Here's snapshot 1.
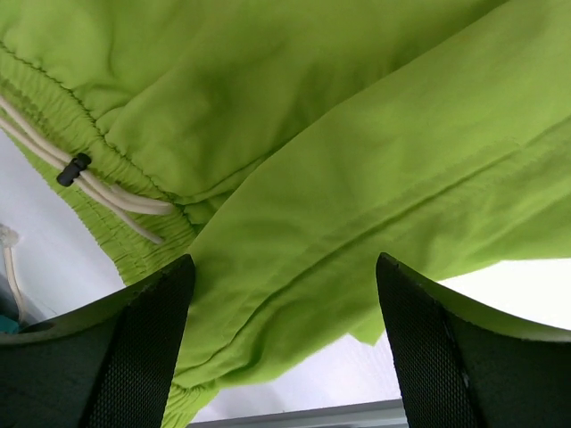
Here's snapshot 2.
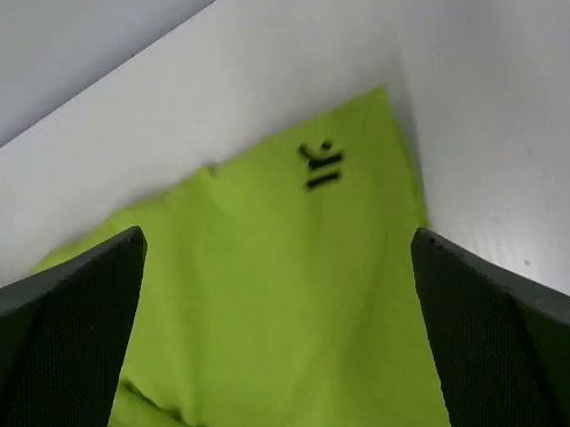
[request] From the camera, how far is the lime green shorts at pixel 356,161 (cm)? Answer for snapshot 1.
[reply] 15.8
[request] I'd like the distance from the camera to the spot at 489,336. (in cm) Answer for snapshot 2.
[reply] 9.5
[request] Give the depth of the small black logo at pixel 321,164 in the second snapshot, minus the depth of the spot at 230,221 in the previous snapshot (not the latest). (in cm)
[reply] 15.5
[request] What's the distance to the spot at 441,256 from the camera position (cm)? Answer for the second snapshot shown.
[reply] 12.4
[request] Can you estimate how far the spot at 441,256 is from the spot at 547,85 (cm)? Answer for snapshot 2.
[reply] 17.8
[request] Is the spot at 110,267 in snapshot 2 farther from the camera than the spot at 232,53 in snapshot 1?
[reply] No
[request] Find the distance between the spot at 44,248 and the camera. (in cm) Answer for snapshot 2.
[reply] 49.0
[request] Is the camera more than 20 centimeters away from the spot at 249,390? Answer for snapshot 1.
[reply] Yes
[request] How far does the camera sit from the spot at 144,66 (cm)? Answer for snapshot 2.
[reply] 39.2
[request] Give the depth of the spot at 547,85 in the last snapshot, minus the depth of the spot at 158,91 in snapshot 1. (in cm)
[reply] 6.0
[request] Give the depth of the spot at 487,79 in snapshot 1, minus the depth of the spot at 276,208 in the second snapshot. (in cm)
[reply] -18.7
